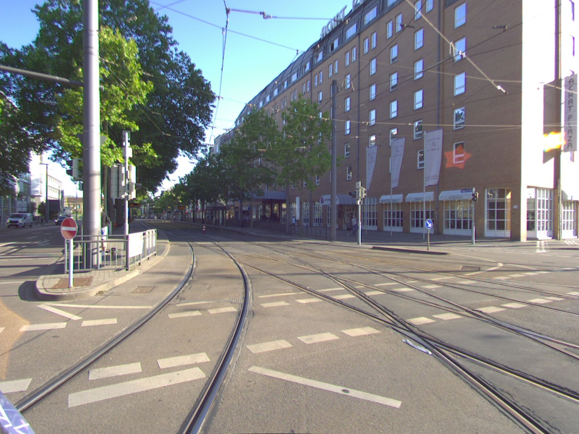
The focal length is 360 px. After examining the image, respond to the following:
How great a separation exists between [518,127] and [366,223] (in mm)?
18358

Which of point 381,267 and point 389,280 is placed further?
point 381,267

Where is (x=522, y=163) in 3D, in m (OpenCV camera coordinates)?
(16.22, -3.63, 25.67)

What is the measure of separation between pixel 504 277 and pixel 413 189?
82.7ft

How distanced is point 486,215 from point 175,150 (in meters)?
33.3

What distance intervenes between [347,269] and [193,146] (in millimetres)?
32352

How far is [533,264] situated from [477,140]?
1699cm

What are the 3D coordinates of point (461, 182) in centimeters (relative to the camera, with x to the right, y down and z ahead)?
(1404, -270, 2998)

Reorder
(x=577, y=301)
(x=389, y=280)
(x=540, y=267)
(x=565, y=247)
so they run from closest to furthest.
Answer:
(x=577, y=301)
(x=389, y=280)
(x=540, y=267)
(x=565, y=247)

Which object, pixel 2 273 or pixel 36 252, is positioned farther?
pixel 36 252

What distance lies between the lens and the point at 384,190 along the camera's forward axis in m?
38.3

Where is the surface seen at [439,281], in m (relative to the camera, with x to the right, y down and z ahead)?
(3.92, 1.64, 9.59)

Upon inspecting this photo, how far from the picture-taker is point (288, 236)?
29566mm

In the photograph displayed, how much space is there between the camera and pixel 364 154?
41.5 metres

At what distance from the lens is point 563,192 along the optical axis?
1133 inches

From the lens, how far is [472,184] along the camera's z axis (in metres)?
29.1

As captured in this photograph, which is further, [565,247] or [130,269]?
[565,247]

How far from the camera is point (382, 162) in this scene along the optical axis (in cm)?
3864

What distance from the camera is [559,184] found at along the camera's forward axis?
93.0 feet

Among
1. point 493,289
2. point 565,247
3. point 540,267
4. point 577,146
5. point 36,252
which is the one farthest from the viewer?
point 577,146

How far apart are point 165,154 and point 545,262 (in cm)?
3344

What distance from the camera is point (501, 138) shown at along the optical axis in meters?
27.0

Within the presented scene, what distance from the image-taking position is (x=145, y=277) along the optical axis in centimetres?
972
